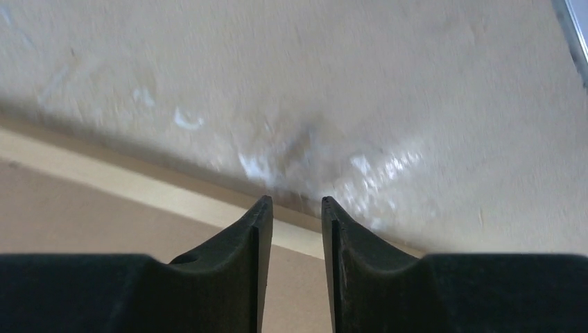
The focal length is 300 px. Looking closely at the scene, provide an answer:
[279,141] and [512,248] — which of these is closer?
[279,141]

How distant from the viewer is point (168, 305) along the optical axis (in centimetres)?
4.0

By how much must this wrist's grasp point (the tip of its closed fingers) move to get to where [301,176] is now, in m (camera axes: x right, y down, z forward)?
(0.003, -0.013, 0.013)

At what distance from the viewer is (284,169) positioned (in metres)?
0.159

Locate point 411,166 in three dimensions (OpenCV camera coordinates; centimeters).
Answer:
(6.0, -0.3, 16.2)

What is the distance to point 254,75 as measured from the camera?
0.476 feet

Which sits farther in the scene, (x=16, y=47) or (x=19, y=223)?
(x=19, y=223)

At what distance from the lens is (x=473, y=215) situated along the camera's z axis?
0.173m

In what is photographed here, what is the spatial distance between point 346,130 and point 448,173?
62 millimetres

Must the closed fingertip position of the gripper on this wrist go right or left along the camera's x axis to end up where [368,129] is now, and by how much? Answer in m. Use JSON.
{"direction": "right", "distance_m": 0.037}

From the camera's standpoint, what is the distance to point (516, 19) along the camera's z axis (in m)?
0.136

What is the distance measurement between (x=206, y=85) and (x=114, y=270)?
0.128m

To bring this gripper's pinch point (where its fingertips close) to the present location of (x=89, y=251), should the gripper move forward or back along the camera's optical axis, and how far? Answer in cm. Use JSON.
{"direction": "forward", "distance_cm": 2.0}

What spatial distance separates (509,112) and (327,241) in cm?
11.8

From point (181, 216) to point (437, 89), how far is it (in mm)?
146

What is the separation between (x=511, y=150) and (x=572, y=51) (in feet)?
0.171

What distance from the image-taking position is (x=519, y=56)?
142 mm

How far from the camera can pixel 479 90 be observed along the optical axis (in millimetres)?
148

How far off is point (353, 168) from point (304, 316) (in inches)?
3.88

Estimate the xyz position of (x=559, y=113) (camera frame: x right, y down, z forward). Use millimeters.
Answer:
(133, -30, 152)

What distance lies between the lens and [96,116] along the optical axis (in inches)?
5.95

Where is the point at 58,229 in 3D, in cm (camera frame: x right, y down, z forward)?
(-13.3, 3.2, 16.4)

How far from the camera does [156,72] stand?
144 millimetres

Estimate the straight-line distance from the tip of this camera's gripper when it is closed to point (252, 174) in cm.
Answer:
2.7
